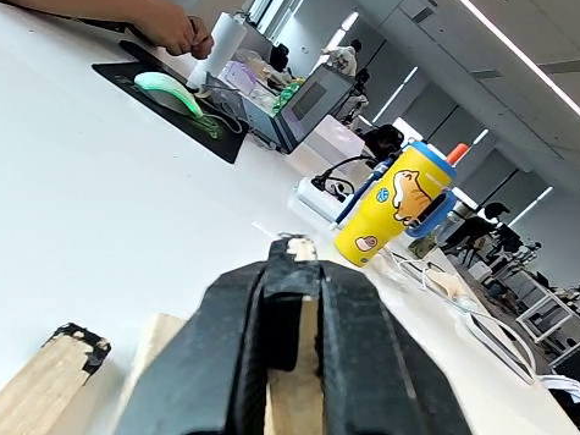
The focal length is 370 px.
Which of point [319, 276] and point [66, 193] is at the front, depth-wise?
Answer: Point [319, 276].
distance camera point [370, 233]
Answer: Approximately 57.6 centimeters.
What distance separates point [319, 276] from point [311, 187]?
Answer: Approximately 63.8 centimeters.
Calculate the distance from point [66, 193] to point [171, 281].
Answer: Approximately 10.2 centimeters.
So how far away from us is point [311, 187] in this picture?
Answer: Approximately 71.6 centimeters.
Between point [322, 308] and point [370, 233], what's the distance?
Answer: Approximately 51.6 centimeters.
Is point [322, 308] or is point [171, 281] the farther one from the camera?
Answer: Point [171, 281].
